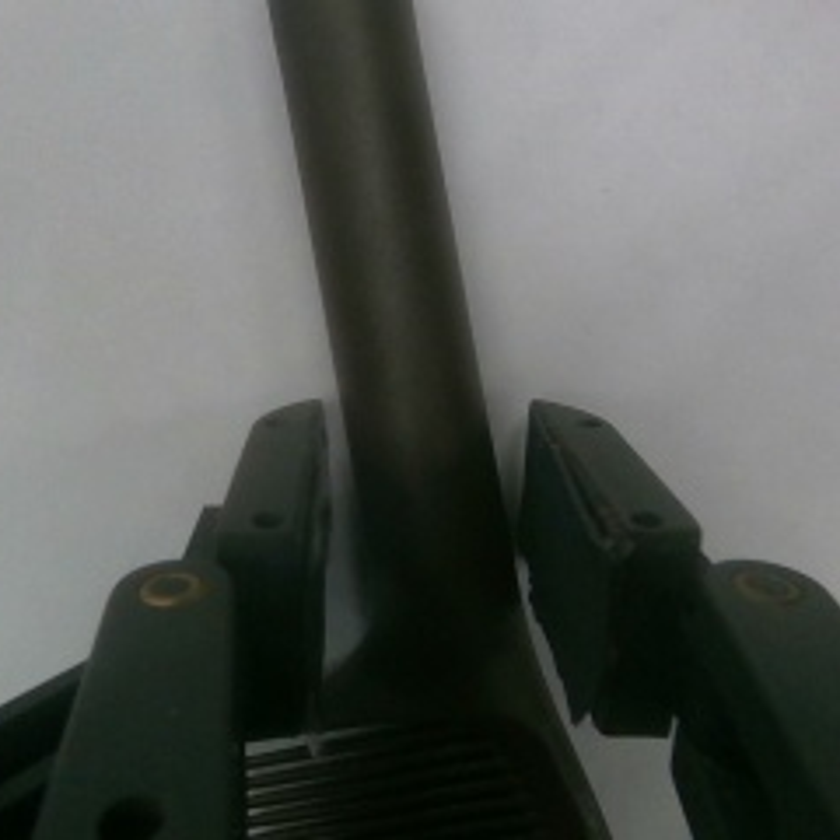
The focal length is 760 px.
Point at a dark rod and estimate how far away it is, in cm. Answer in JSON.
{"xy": [432, 537], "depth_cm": 8.1}
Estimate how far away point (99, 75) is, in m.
0.110
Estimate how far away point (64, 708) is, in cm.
6.4
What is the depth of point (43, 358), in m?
0.108
